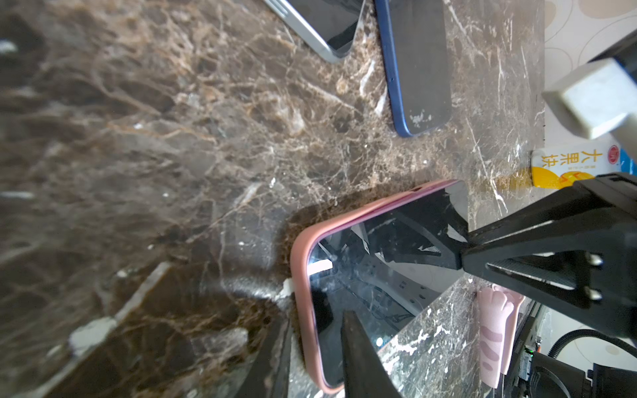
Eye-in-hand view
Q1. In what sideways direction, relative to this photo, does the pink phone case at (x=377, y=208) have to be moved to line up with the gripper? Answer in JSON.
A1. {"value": "left"}

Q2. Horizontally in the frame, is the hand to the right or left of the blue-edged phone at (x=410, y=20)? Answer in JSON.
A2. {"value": "left"}

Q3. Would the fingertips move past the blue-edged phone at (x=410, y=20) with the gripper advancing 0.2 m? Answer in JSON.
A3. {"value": true}

